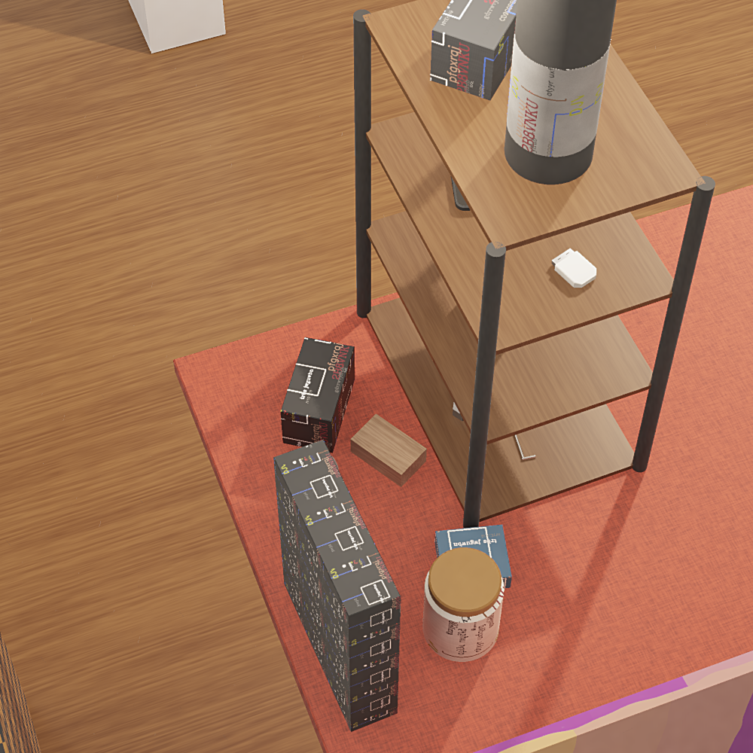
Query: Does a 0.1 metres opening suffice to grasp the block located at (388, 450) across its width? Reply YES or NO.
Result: YES
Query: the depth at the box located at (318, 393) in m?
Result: 2.09 metres
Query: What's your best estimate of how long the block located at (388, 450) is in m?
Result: 0.09 metres
